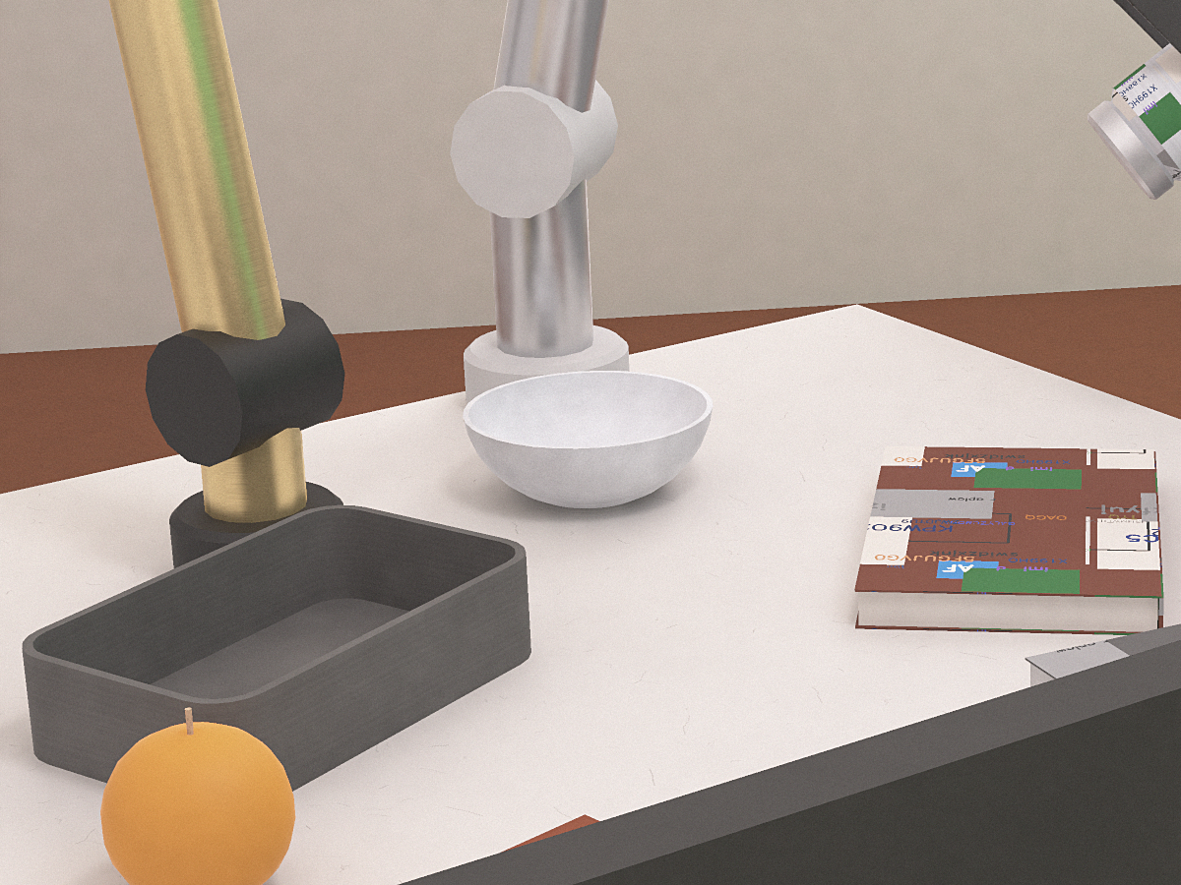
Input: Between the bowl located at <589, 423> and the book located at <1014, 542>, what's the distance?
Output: 0.29 m
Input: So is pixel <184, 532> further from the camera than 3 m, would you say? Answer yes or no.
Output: no
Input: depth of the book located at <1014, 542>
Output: 1.36 m
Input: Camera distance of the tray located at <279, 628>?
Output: 1.34 m
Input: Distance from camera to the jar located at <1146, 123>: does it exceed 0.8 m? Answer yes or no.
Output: yes
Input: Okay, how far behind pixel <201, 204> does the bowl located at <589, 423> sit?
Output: 0.21 m
